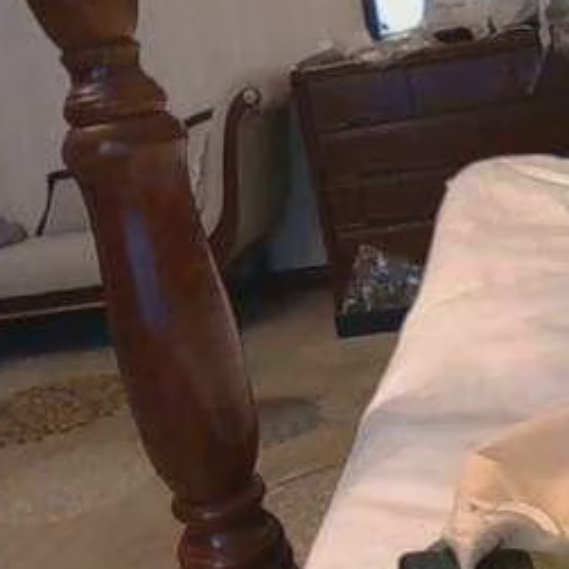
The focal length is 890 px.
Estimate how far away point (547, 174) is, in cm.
152.9
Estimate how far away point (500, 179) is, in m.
1.475
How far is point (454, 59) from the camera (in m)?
3.007
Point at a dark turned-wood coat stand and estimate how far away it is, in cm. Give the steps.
Location: (172, 326)
Endpoints: (91, 225), (191, 198)
Size in pixels = √((191 − 91)² + (225 − 198)²) = 104 px
True size ≈ 7.6 cm
Distance = focal length × true size ÷ size in pixels = 890 × 7.6 ÷ 104 = 65.0 cm
